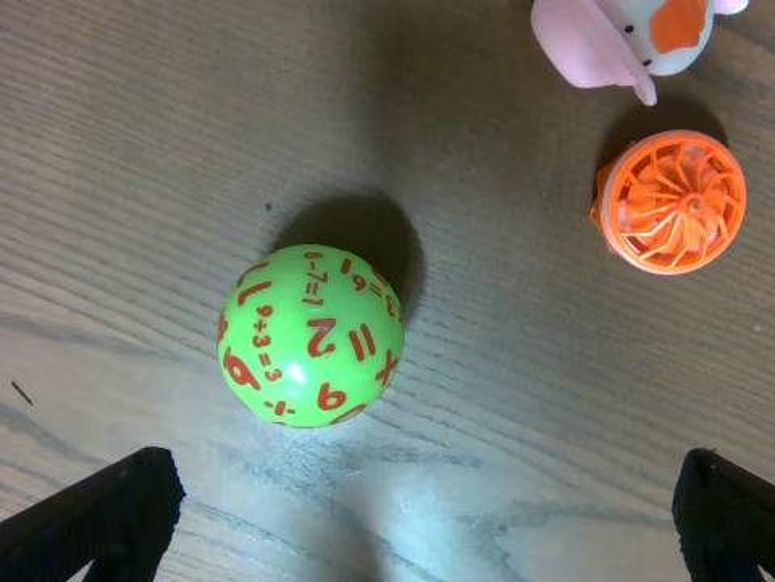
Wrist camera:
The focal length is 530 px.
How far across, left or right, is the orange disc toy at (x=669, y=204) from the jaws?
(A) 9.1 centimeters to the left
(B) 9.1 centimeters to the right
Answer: (B) 9.1 centimeters to the right
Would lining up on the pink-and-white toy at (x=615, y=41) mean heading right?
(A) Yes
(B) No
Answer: (A) Yes
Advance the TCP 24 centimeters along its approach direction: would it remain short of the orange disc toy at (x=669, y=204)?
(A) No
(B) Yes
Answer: (A) No
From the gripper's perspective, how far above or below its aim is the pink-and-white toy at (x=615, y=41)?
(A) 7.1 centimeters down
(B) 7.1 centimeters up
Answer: (B) 7.1 centimeters up
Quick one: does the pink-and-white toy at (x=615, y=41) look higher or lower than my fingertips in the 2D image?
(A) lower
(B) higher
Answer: (B) higher
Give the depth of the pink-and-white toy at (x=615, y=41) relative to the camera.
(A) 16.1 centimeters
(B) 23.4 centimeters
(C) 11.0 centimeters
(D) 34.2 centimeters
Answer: (A) 16.1 centimeters
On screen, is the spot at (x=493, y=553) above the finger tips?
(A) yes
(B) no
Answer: (B) no
